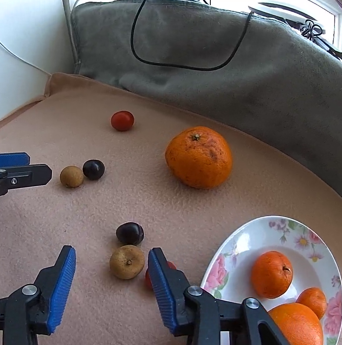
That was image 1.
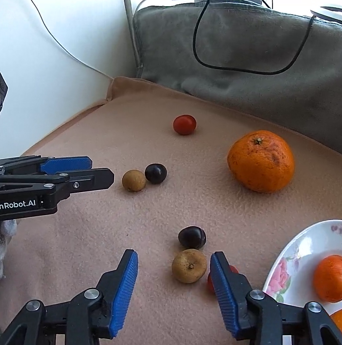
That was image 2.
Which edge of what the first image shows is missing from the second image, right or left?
right
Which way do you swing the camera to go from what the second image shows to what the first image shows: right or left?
right
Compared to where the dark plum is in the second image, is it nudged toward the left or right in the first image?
left
